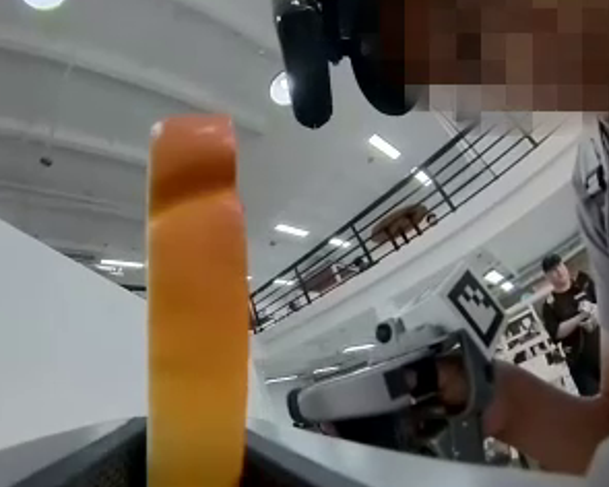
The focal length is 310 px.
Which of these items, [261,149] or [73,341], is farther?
[261,149]

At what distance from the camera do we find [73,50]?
10.759ft

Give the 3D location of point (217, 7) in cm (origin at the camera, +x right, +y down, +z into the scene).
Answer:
(-92.9, -339.8, 383.2)

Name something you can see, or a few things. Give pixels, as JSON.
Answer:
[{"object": "slice", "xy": [197, 343]}]

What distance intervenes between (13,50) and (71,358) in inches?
175.13

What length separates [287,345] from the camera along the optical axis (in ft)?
17.083

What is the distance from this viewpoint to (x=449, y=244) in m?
3.963

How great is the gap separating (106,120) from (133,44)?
55.31 inches

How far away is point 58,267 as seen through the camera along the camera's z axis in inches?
84.83

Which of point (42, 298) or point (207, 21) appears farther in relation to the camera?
point (207, 21)

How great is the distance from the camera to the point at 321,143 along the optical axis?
21.270 feet

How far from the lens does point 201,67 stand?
4.538 metres

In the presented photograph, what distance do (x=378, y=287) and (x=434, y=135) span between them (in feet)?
15.279

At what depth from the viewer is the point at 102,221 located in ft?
19.255

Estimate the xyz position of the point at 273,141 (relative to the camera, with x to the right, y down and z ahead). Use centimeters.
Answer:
(-51.7, -196.2, 600.9)

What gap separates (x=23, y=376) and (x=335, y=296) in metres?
4.074

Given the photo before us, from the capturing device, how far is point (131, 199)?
5831 millimetres

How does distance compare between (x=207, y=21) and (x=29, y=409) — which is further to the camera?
(x=207, y=21)
